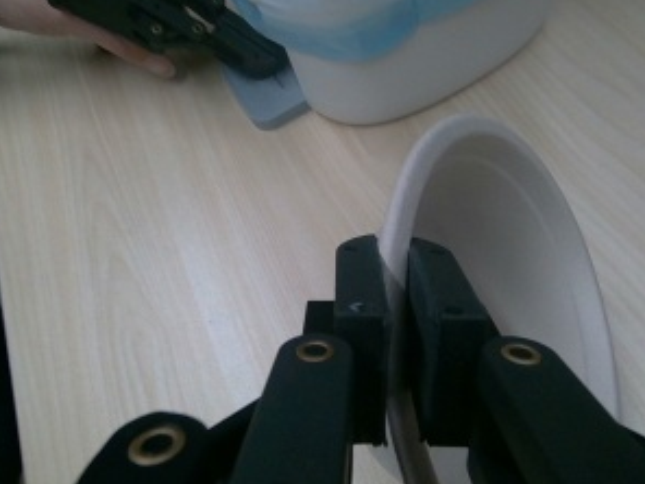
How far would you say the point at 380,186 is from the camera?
10.44 inches

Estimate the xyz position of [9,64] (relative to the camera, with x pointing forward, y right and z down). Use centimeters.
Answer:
(37.2, -24.1, -13.7)

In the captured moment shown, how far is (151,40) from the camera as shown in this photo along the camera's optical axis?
0.882 feet

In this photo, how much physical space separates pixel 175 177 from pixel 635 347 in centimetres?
26.2

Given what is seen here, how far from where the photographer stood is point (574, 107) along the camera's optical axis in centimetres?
26.4

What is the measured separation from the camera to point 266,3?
0.207 meters

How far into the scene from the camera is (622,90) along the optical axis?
0.263 m

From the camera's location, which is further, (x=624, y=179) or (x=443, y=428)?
(x=624, y=179)

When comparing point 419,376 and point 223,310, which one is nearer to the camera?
point 419,376

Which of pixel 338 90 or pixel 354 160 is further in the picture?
pixel 354 160

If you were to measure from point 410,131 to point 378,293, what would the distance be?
0.214 m

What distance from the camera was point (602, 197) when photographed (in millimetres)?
238

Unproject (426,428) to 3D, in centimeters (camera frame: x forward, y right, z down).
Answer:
(7.6, 1.7, 3.0)

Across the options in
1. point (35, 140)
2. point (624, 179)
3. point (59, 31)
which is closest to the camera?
point (624, 179)

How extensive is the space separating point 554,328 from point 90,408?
0.223 meters

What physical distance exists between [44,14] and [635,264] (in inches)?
13.70

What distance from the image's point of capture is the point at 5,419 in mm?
326

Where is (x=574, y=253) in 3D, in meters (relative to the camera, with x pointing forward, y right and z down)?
(0.193, 0.105, 0.005)

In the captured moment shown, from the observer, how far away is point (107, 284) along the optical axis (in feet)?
0.887

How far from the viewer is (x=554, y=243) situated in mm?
193

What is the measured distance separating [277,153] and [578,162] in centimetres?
17.0

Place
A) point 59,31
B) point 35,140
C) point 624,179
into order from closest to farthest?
point 624,179, point 59,31, point 35,140

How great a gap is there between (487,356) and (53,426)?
0.245 m
